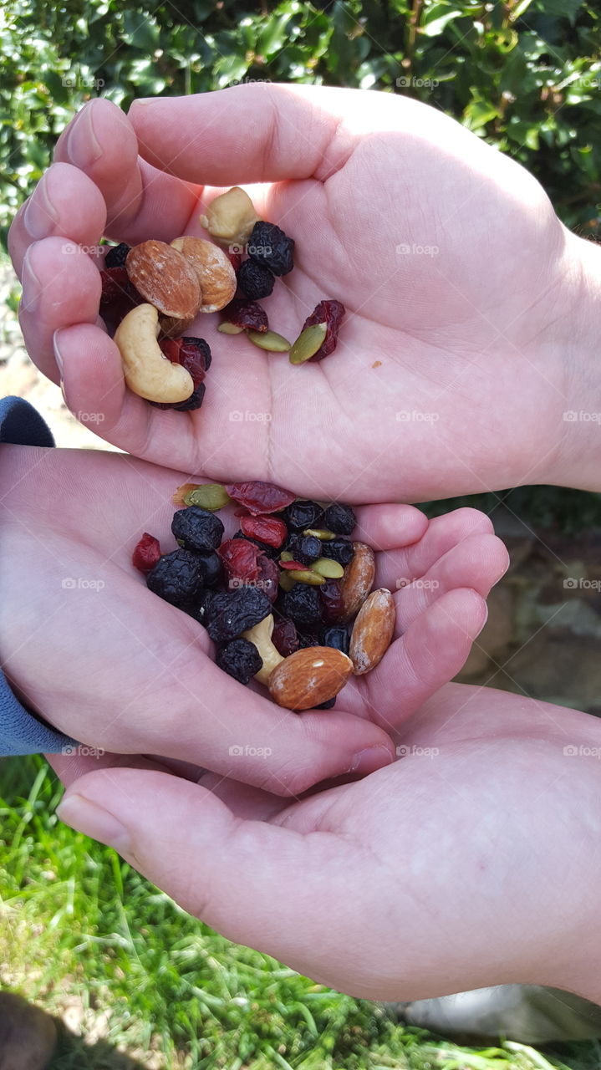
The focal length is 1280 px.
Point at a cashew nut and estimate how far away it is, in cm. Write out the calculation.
Pixel: (149, 359)
Edge pixels: (127, 313), (171, 402)
Apparent size = √((171 - 127)² + (402 - 313)²) = 99 px
Real size ≈ 2.4 cm
Distance from the camera = focal length · real size / apparent size = 1280 · 2.4 / 99 = 31.0 cm
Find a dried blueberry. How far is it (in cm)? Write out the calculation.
Pixel: (236, 612)
Edge pixels: (207, 630), (265, 595)
Apparent size = √((265 - 207)² + (630 - 595)²) = 68 px
Real size ≈ 1.6 cm
Distance from the camera = focal length · real size / apparent size = 1280 · 1.6 / 68 = 30.1 cm
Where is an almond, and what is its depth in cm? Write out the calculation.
Pixel: (309, 677)
Edge pixels: (271, 694), (349, 659)
Apparent size = √((349 - 271)² + (694 - 659)²) = 85 px
Real size ≈ 2.0 cm
Distance from the camera = focal length · real size / apparent size = 1280 · 2.0 / 85 = 30.1 cm
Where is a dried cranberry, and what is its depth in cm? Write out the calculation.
Pixel: (259, 496)
Edge pixels: (226, 490), (291, 501)
Apparent size = √((291 - 226)² + (501 - 490)²) = 66 px
Real size ≈ 1.7 cm
Distance from the camera = focal length · real size / apparent size = 1280 · 1.7 / 66 = 33.0 cm
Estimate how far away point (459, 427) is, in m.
0.336
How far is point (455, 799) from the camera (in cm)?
26.4
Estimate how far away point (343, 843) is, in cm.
26.2
